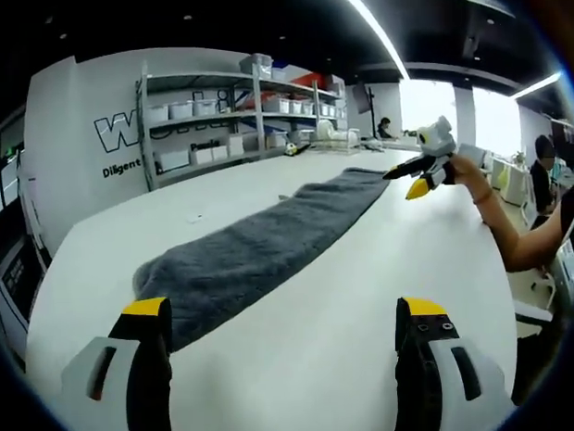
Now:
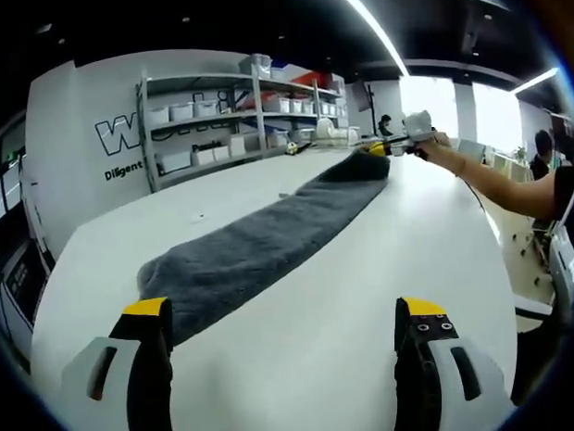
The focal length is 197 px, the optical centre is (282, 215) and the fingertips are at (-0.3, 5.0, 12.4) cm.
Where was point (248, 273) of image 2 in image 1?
[248, 279]
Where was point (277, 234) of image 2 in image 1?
[276, 237]
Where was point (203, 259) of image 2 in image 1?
[201, 263]
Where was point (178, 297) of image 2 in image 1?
[175, 303]
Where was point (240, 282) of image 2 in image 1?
[239, 287]
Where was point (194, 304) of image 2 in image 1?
[192, 311]
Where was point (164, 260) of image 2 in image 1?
[161, 262]
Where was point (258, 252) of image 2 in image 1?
[258, 256]
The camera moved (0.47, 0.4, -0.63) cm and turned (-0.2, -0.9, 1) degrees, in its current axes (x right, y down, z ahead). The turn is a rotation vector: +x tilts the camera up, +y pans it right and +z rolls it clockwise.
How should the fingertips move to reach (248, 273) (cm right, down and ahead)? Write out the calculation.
In image 1: (248, 279)
Lens distortion: small
Without the rotation = (248, 279) rotated by (0.2, 0.9, -1) degrees = (252, 279)
Disparity in y = 279 − 273 = 6 px, too small to triangulate
Estimated depth ≈ 21.7 cm
Right of the camera ≈ -3.9 cm
Down from the camera ≈ 6.6 cm
From the fingertips = (right, down, depth) − fingertips = (-3.9, 6.6, 21.7) − (-0.3, 5.0, 12.4) = (-3.6, 1.6, 9.3) cm
Would closing now pinch that exact spot? no
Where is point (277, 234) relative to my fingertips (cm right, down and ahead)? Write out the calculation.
In image 1: (276, 237)
Lens distortion: small
Without the rotation = (276, 237) rotated by (0.2, 0.9, -1) degrees = (279, 236)
Disparity in x = 279 − 277 = 2 px, too small to triangulate
Estimated depth ≈ 30.5 cm
Right of the camera = (x − centre x) × depth / focal length = (277 − 282) × 30.5 / 197 = -0.8 cm
Down from the camera = (y − centre y) × depth / focal length = (234 − 215) × 30.5 / 197 = 2.9 cm
From the fingertips = (right, down, depth) − fingertips = (-0.8, 2.9, 30.5) − (-0.3, 5.0, 12.4) = (-0.5, -2.1, 18.1) cm
Would closing now pinch that exact spot? no
